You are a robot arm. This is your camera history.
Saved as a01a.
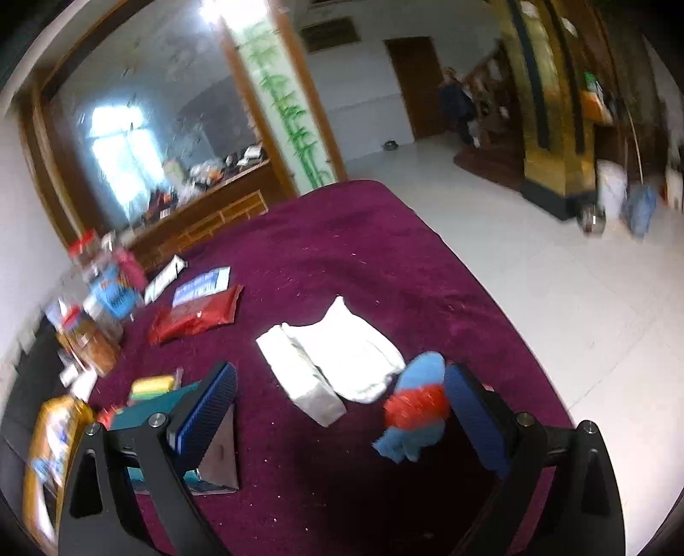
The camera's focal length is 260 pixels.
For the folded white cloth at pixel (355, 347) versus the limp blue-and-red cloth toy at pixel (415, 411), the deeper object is the folded white cloth.
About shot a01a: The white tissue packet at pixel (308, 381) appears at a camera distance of 155mm.
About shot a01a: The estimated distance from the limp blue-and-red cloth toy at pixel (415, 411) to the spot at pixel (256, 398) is 150mm.
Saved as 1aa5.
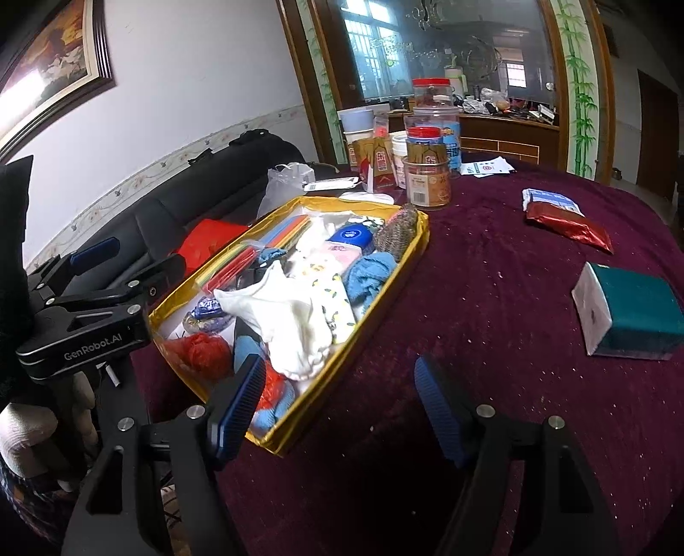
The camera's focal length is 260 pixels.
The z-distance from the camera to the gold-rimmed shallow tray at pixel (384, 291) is 228mm.
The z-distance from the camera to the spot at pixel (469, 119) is 911mm.
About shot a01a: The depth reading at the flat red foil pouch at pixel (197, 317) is 325mm.
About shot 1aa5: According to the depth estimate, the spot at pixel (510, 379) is 175mm from the camera.
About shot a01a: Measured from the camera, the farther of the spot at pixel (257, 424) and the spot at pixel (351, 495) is the spot at pixel (257, 424).
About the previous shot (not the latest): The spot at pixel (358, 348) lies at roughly 196mm from the camera.
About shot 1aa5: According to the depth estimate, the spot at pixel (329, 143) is 1633mm from the camera.
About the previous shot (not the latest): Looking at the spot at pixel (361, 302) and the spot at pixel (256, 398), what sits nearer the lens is the spot at pixel (256, 398).
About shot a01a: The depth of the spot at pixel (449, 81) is 2024mm.
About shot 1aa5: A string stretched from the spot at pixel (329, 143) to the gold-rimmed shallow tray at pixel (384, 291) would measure 1732mm.
